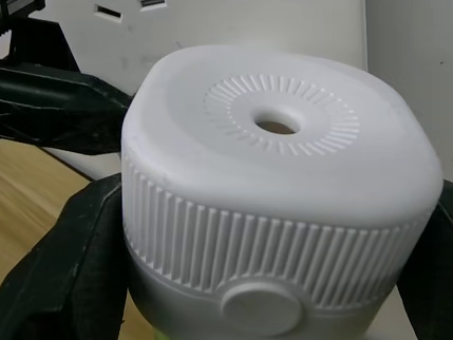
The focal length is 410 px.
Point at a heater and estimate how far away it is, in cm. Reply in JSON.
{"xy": [279, 203], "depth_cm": 5.9}
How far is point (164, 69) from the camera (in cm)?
8.9
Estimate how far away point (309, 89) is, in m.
0.091
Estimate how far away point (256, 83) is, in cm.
8.9
